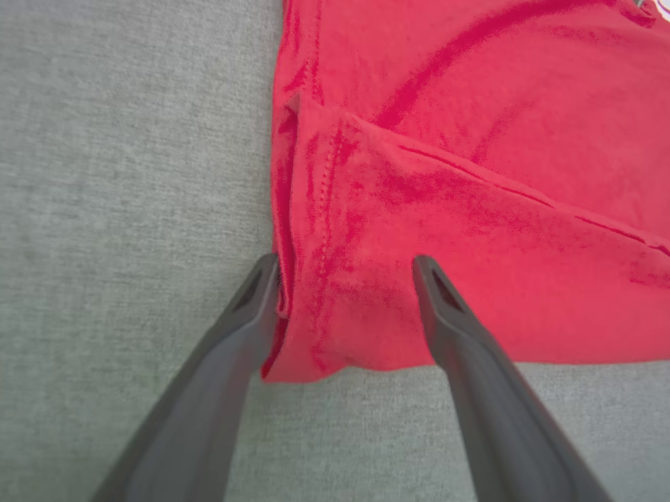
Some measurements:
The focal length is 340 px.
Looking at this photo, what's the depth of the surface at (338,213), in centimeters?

12.3

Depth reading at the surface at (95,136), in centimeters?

11.4

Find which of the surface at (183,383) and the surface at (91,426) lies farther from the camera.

surface at (91,426)

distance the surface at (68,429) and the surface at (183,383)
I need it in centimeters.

6.2

